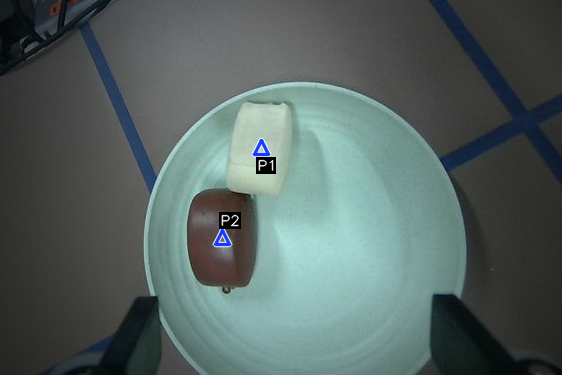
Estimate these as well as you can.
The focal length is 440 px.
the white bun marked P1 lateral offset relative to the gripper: 1 centimetre left
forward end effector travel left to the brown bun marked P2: 11 centimetres
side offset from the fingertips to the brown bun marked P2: 3 centimetres left
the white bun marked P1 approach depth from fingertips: 11 centimetres
